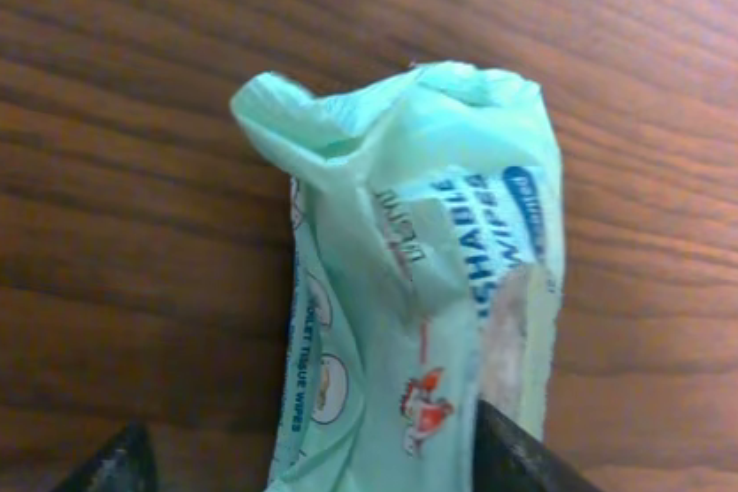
To aim at the wipes packet at 415,259, where should the TCP go, across and up or down? Answer: Go 1.8 centimeters to the right and 3.5 centimeters up.
How far must you still advance to be level with the wipes packet at 415,259? Answer: Still 0.5 centimeters.
